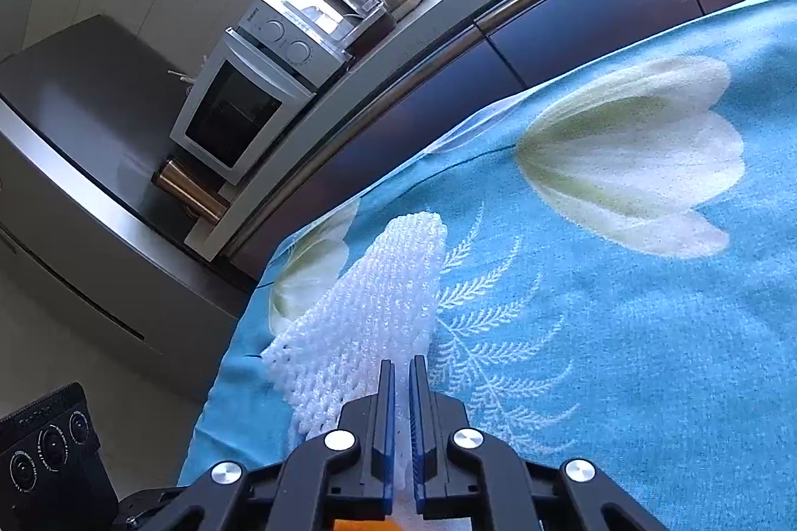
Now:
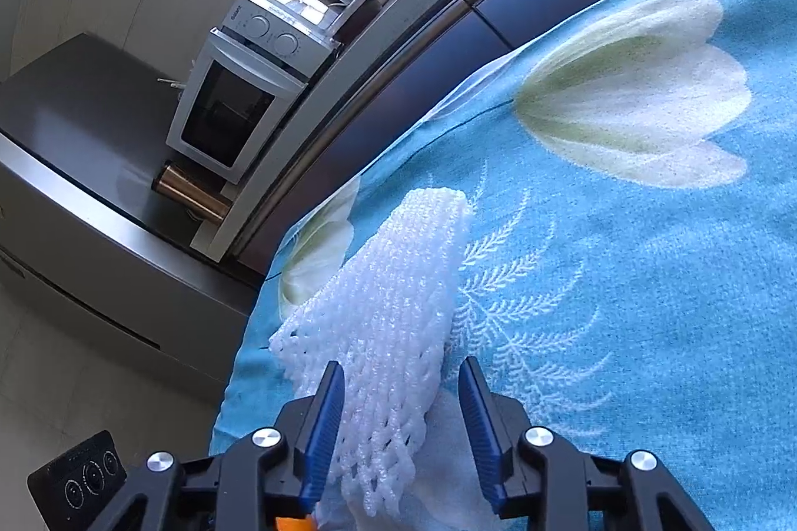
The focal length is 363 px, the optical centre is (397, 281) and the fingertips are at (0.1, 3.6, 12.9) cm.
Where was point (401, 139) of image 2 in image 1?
[403, 167]
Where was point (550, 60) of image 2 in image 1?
[556, 109]
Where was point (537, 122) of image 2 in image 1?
[536, 171]
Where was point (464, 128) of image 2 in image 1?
[466, 166]
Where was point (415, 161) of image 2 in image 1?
[415, 192]
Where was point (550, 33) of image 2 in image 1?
[559, 80]
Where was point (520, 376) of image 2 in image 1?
[494, 415]
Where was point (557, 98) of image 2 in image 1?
[558, 149]
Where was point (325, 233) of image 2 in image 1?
[320, 250]
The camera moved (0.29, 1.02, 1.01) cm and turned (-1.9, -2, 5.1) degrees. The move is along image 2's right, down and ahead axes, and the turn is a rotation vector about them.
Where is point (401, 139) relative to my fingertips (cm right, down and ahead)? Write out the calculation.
Same point in image 1: (403, 167)
Lens distortion: too large to triangulate
Depth by eye ≈ 27.4 cm
Right of the camera ≈ 0.3 cm
Down from the camera ≈ -11.4 cm
From the fingertips = (right, down, depth) - fingertips = (0.3, -11.4, 27.4) - (0.1, 3.6, 12.9) = (0.2, -15.0, 14.5) cm
Is that point where the fingertips would close? no
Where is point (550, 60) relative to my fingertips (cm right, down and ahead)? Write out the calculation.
Same point in image 1: (556, 109)
Lens distortion: too large to triangulate
Depth by eye ≈ 16.2 cm
Right of the camera ≈ 8.6 cm
Down from the camera ≈ -12.4 cm
From the fingertips = (right, down, depth) - fingertips = (8.6, -12.4, 16.2) - (0.1, 3.6, 12.9) = (8.5, -16.0, 3.3) cm
Is that point where the fingertips would close? no
